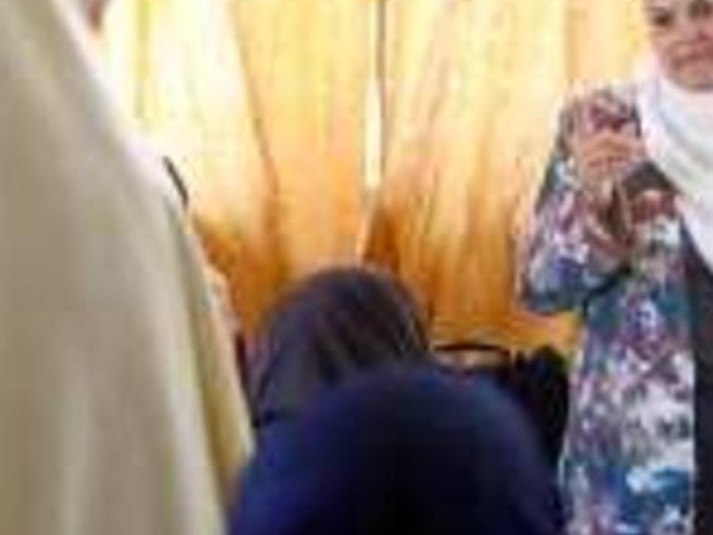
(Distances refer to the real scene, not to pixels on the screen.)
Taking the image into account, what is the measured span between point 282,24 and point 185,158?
0.30 m

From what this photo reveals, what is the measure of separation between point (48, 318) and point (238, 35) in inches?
95.4

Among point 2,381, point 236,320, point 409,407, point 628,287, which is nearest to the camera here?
point 409,407

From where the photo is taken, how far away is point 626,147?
327cm

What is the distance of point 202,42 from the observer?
3860 mm

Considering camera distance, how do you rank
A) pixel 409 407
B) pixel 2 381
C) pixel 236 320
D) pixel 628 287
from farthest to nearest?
pixel 236 320 > pixel 628 287 > pixel 2 381 > pixel 409 407

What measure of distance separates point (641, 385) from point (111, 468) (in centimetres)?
174

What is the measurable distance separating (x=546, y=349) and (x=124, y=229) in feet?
7.82

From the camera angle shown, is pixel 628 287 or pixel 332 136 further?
pixel 332 136

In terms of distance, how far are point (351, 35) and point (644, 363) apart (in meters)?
1.04

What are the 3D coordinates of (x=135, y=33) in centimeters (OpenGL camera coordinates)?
(-40, 42, -386)

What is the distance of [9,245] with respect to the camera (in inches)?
58.3

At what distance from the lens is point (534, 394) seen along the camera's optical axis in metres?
3.69

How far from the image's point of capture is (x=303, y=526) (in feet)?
3.97

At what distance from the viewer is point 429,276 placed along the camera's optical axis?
3873 mm

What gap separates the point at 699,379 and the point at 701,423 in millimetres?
64

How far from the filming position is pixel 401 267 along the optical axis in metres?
3.88

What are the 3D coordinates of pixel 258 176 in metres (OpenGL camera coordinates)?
(-0.18, 0.16, -3.86)

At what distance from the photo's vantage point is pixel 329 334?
2910 mm

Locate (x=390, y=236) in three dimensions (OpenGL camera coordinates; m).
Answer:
(0.06, 0.06, -3.90)

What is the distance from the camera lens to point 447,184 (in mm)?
3892

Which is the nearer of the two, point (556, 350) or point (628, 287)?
point (628, 287)

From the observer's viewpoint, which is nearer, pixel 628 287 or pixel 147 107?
pixel 628 287
